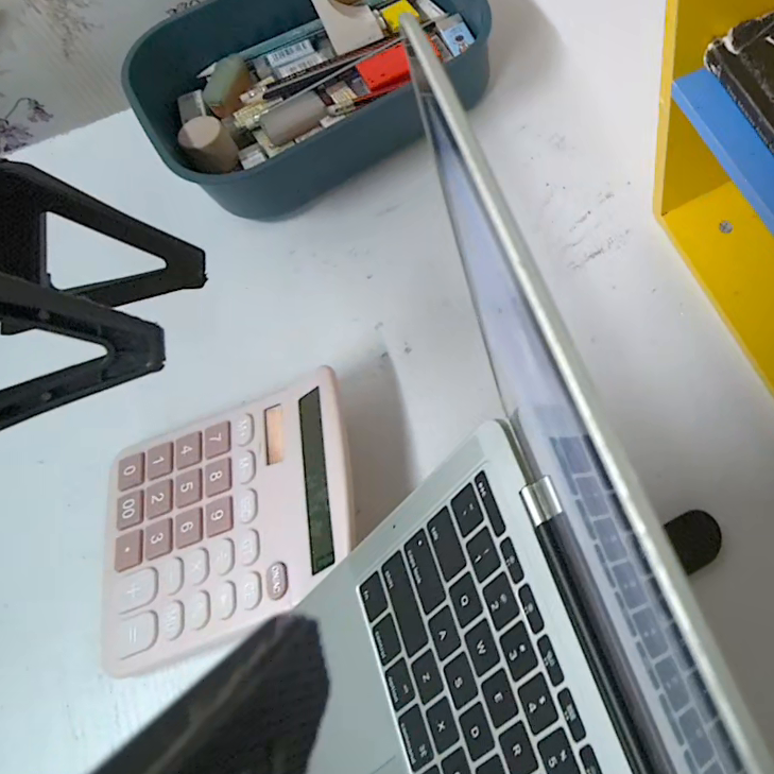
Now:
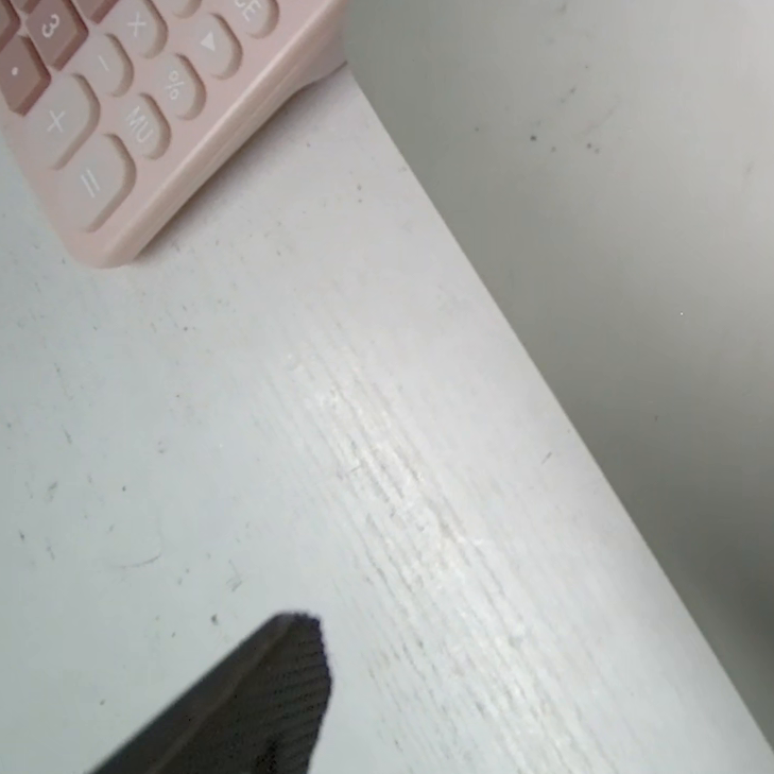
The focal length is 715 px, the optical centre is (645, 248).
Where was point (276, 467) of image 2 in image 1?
out of view
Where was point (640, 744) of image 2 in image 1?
out of view
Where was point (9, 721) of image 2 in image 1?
out of view
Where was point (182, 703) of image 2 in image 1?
on the gripper
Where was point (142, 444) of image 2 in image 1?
out of view
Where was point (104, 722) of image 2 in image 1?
out of view
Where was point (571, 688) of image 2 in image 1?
out of view
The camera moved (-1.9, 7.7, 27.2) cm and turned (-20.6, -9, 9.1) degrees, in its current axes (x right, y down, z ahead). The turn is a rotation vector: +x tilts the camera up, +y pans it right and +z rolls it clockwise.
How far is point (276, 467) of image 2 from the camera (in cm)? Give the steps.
Same point in image 1: out of view, so can't triangulate
Depth ≈ 18.5 cm
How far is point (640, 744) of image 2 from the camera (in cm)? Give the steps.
Same point in image 1: out of view, so can't triangulate
Depth ≈ 15.9 cm
